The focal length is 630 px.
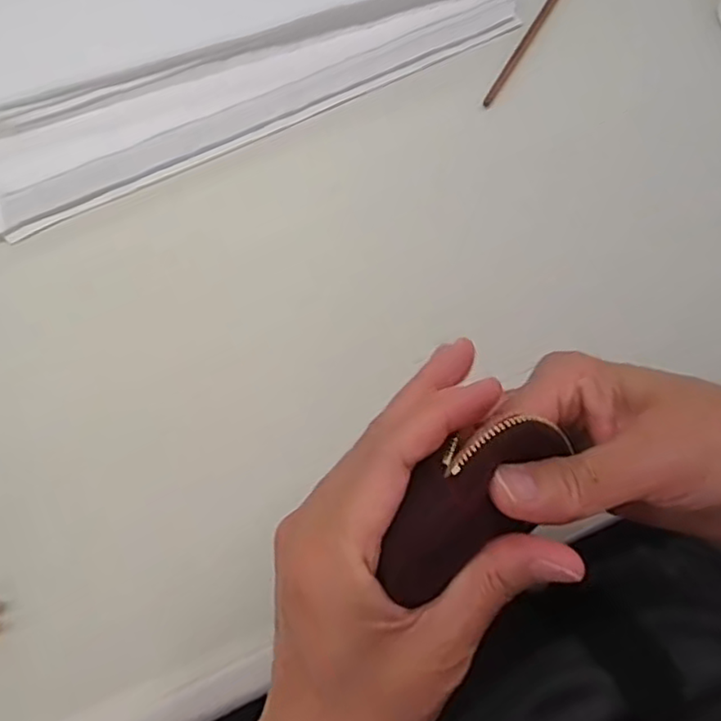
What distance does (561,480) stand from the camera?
22.6cm

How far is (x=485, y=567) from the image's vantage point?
0.23 metres

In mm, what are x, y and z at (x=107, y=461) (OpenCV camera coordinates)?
(-178, 65, 443)

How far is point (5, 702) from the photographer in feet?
1.10

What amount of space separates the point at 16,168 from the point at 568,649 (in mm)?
387

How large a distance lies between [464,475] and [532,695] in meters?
0.17

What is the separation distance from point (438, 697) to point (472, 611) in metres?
0.03

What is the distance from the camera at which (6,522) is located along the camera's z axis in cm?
37.5

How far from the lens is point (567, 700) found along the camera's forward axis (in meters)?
0.33

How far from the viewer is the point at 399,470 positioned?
223 mm

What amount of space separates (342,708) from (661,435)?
135mm

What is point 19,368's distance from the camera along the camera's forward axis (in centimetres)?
40.5

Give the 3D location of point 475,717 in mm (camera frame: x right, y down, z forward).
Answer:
(51, 161, 334)

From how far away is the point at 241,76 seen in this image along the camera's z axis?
360mm

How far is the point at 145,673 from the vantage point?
16.11 inches

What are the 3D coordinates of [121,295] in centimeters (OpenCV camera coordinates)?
(-18.4, -5.4, 46.4)

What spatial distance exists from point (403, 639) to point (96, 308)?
0.33 metres
